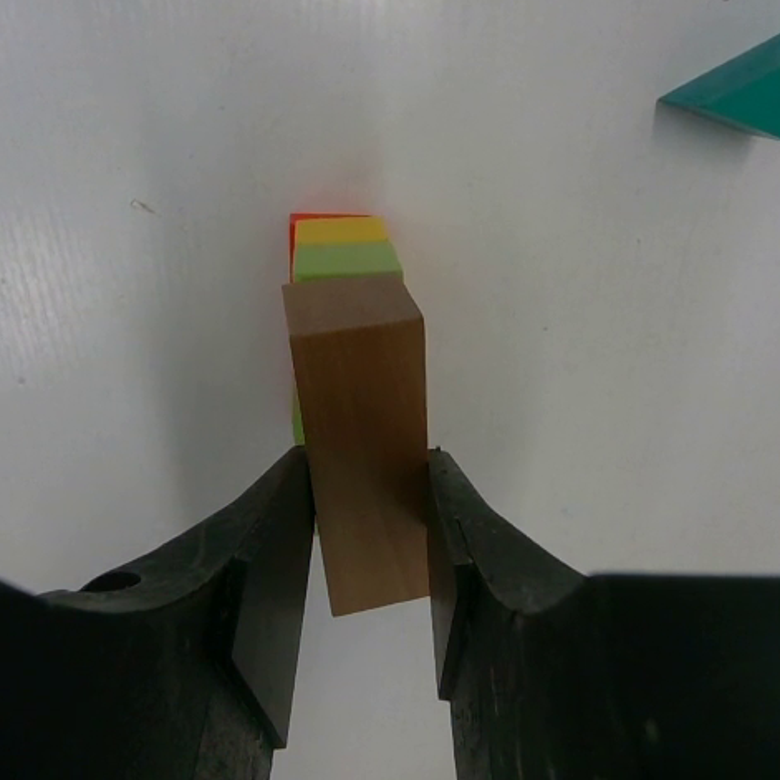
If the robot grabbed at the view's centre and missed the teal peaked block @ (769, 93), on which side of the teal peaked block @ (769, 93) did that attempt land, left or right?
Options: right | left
left
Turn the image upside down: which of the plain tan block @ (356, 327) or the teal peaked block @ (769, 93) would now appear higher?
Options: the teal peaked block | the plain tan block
the plain tan block
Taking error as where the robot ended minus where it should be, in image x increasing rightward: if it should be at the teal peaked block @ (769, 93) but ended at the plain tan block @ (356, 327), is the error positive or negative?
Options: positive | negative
negative
